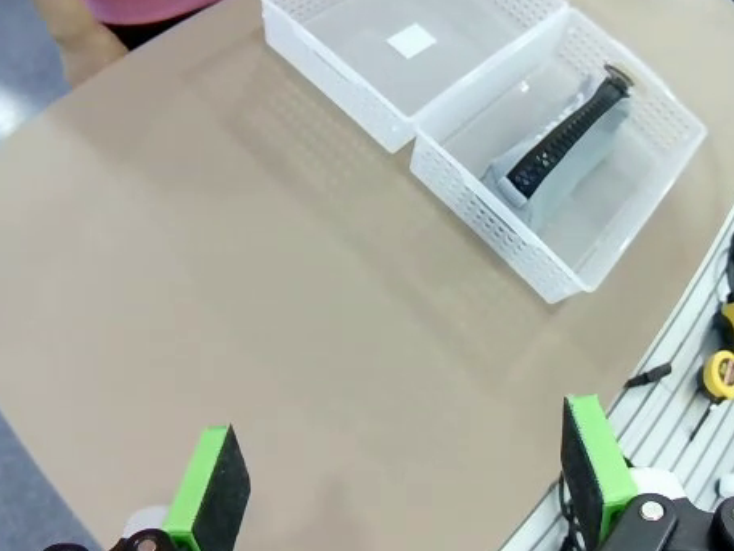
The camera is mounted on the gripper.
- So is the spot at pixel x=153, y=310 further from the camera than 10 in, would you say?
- yes
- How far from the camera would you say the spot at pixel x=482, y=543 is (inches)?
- 17.8 in
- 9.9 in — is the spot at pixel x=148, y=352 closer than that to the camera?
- no
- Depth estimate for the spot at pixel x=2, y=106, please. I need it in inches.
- 59.3 in
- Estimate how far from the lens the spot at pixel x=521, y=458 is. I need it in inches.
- 19.1 in
